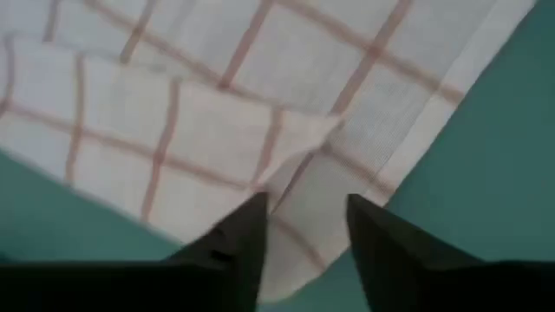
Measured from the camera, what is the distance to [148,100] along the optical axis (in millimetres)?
166

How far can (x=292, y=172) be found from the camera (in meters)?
0.155

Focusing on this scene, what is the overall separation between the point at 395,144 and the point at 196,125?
0.109 m

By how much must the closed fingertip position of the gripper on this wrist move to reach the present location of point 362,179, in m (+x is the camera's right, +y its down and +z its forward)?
(0.033, -0.007, 0.041)

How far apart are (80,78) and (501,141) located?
9.47 inches

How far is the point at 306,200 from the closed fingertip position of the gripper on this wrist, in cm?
4.9

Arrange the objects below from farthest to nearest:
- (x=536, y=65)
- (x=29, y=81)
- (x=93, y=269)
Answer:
(x=29, y=81) → (x=536, y=65) → (x=93, y=269)

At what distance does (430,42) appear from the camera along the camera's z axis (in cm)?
13.4

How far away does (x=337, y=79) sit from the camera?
0.145m

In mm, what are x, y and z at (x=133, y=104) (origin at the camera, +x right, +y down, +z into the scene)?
(-89, -32, 168)

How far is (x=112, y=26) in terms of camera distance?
0.565 feet

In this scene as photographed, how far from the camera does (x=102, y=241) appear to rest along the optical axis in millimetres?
214

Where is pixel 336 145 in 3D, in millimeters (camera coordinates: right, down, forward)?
(29, -7, 150)

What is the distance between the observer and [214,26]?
0.511 feet

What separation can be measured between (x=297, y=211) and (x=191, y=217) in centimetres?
6.4

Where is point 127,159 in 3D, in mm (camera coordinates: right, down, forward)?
(-94, 1, 171)

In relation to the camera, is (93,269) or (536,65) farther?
(536,65)

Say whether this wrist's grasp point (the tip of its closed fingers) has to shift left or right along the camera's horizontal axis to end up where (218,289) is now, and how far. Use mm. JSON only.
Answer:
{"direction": "left", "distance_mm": 21}

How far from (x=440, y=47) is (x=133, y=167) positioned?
0.592 feet

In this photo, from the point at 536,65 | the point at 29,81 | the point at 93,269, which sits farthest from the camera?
the point at 29,81

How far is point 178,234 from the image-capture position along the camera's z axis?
174 mm

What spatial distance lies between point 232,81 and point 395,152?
95mm

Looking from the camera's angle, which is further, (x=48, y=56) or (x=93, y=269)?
(x=48, y=56)

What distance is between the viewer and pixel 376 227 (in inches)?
3.06

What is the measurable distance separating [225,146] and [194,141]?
1.9cm

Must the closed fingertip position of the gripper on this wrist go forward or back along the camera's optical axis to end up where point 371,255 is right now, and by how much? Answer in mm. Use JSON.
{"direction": "back", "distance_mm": 28}
